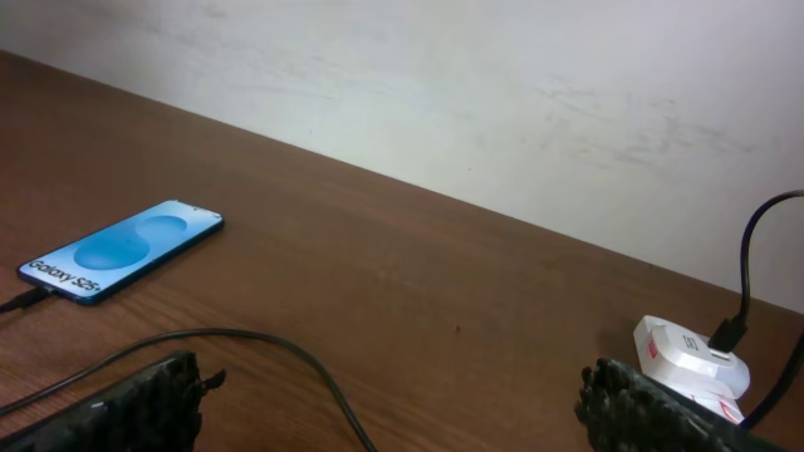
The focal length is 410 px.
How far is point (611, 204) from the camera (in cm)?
57.2
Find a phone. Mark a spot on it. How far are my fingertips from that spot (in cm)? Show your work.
Where the fingertips would meet: at (397, 374), depth ≈ 9.5 cm
Phone: at (84, 270), depth ≈ 32.9 cm
Ahead = object depth - fingertip depth = 32.9 - 9.5 = 23.4 cm
Right of the fingertips ≈ -25.5 cm
Down from the fingertips ≈ 0.3 cm
Distance = sqrt(ahead^2 + right^2 + down^2) = sqrt(23.4^2 + (-25.5)^2 + 0.3^2) = 34.6 cm
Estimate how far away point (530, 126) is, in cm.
56.4
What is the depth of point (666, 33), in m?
0.47
